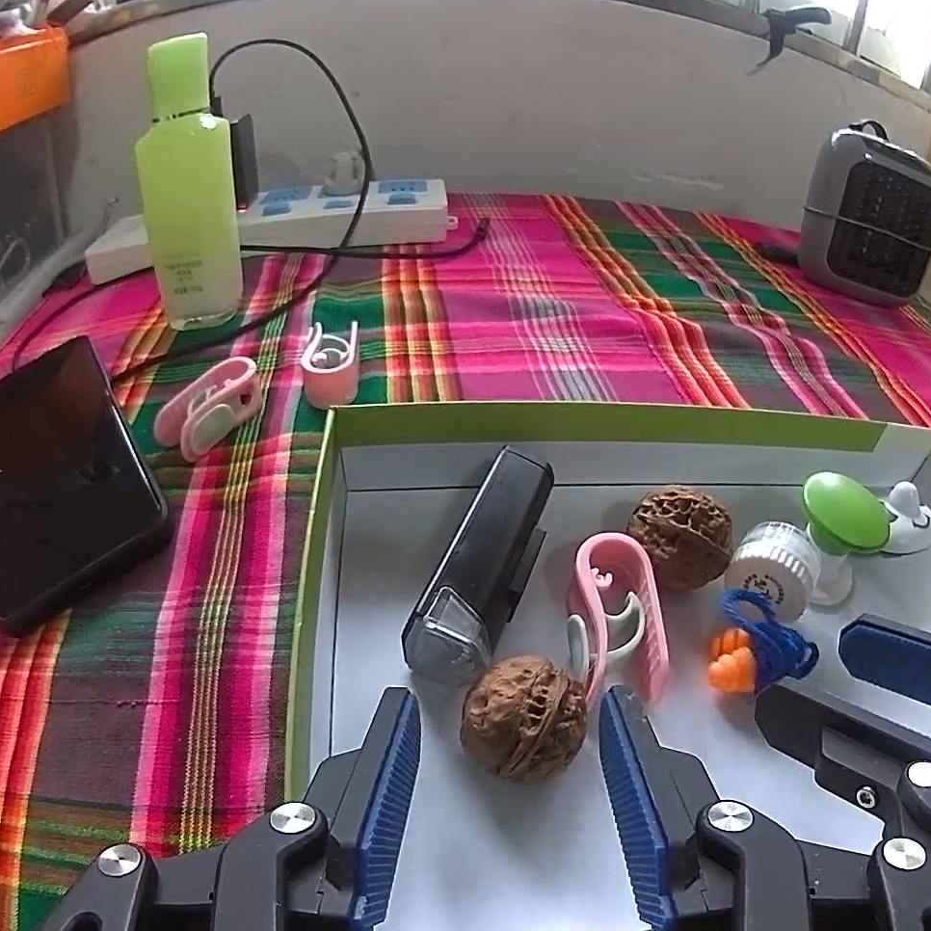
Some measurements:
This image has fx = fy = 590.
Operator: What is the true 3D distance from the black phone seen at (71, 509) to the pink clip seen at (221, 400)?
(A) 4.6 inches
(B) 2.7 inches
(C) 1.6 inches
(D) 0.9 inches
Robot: (B)
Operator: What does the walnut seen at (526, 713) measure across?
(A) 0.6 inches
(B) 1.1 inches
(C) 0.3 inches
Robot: (B)
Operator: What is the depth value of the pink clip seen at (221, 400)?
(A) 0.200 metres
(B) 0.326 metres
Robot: (A)
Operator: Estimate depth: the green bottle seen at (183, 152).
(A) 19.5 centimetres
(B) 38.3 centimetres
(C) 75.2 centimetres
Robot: (A)
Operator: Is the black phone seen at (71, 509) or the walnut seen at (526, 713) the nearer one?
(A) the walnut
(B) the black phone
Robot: (A)
